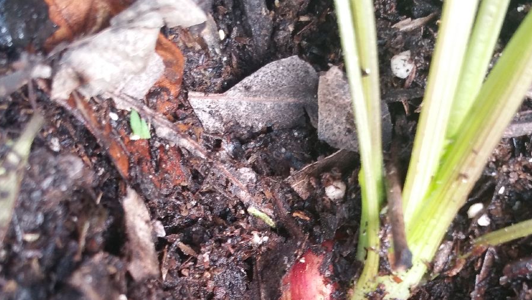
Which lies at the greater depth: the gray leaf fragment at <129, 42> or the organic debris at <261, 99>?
The organic debris.
